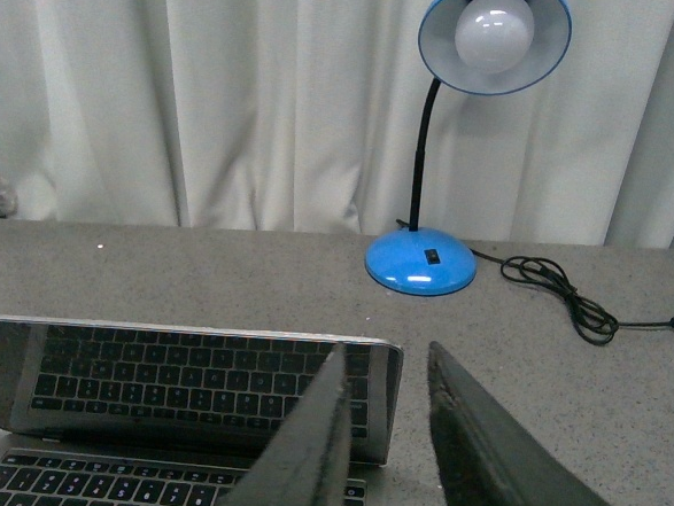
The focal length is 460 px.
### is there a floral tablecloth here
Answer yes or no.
no

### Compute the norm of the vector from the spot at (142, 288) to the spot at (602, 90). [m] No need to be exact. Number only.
0.61

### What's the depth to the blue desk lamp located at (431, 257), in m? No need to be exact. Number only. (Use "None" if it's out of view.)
0.55

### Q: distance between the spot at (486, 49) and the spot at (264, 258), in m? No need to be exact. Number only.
0.38

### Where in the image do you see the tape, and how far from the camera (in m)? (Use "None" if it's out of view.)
None

